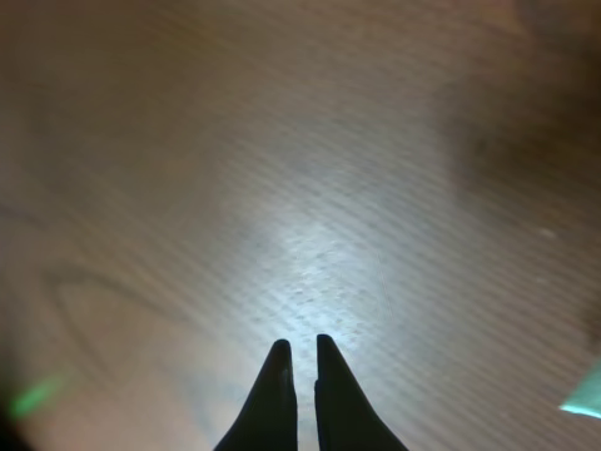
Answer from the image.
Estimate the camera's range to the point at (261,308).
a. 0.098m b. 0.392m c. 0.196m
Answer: c.
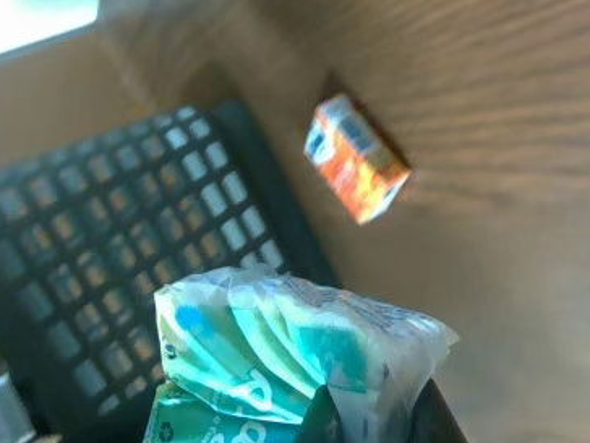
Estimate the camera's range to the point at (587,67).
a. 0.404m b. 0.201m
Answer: b.
